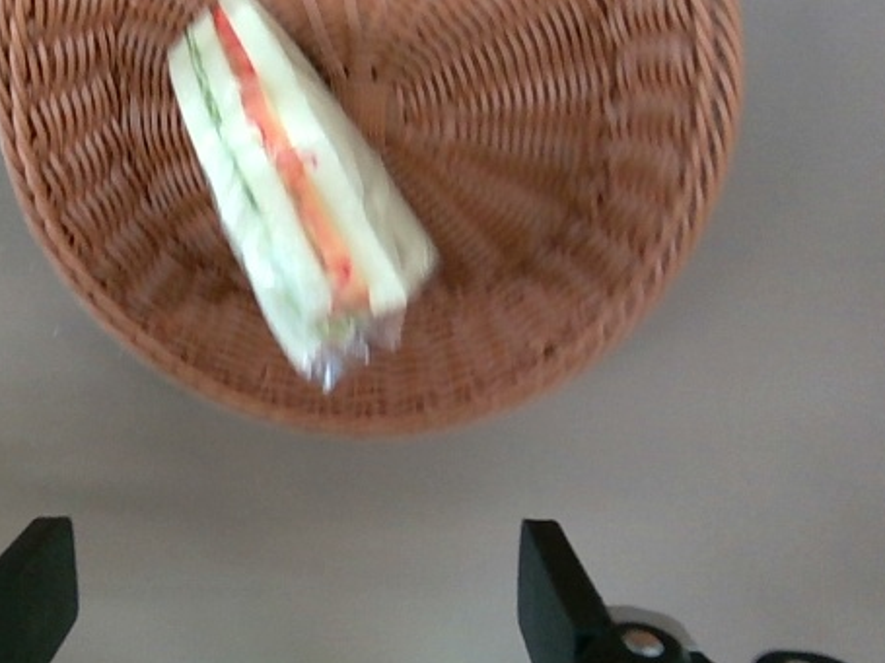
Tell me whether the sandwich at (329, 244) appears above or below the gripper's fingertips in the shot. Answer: above
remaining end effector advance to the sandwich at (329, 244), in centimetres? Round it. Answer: approximately 10 centimetres
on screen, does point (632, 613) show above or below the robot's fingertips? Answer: below
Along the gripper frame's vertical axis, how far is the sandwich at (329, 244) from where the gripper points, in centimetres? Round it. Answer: 5 centimetres up
